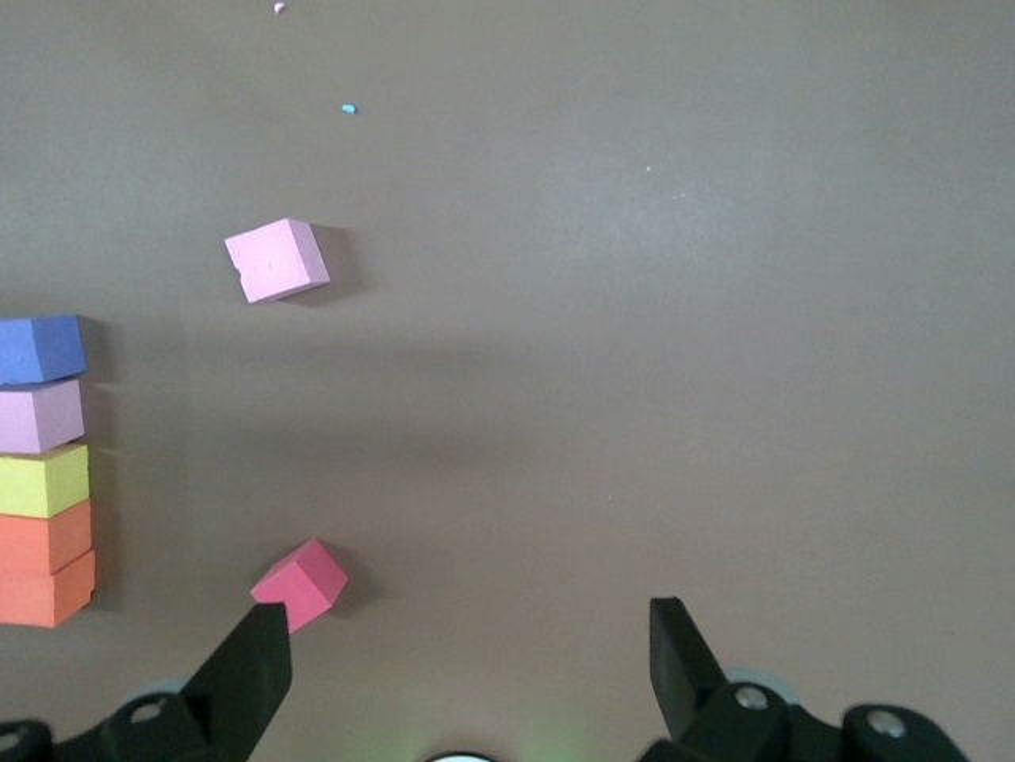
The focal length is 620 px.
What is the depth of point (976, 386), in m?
0.60
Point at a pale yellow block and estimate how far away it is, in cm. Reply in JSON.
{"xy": [40, 484], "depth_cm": 59.7}
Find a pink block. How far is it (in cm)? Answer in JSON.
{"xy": [305, 580], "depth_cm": 60.6}
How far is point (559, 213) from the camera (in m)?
0.59
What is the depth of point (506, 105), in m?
0.57
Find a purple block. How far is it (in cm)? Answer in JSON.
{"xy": [40, 416], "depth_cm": 58.7}
